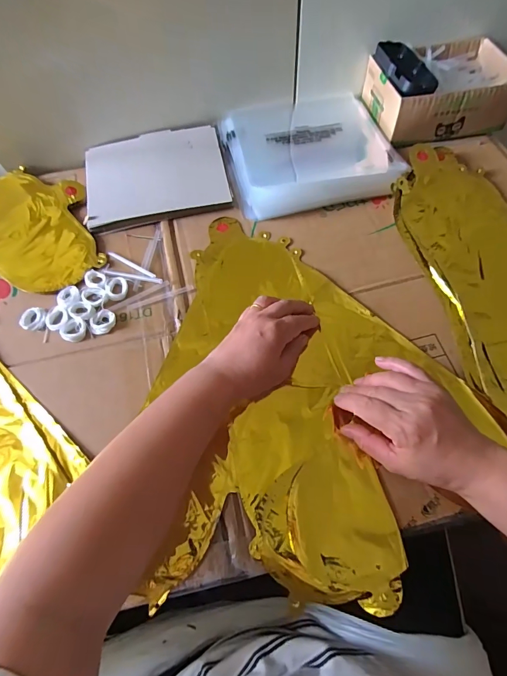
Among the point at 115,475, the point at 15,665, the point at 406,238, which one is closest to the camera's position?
the point at 15,665

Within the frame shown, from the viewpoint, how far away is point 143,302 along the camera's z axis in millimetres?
457

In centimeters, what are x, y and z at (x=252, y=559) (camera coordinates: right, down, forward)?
(-0.1, 19.4, 33.0)

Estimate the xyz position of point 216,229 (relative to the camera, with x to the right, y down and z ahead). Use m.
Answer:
(-0.050, -0.146, 0.509)

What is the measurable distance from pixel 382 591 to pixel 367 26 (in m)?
0.809

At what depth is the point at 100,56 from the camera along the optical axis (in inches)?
21.68

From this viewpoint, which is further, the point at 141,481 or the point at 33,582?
the point at 141,481

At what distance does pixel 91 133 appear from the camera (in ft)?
1.933

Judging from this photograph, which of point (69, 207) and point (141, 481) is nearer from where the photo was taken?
point (141, 481)

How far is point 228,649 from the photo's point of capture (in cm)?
37.7

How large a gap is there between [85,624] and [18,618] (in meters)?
0.033

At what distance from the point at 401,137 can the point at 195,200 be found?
0.316 metres

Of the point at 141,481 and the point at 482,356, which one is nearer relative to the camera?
the point at 141,481

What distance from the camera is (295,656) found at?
0.356 m

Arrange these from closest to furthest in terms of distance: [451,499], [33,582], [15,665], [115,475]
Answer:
[15,665] → [33,582] → [115,475] → [451,499]

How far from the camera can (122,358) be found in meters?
0.422

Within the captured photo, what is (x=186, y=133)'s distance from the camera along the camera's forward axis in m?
0.596

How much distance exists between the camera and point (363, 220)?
0.501 meters

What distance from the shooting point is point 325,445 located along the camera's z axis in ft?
1.200

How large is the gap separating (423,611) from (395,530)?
171 millimetres

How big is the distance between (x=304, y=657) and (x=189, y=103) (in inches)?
28.53

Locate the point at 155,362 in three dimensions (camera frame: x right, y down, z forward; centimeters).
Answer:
(-10.8, 2.7, 41.6)

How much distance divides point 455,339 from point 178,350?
306 millimetres
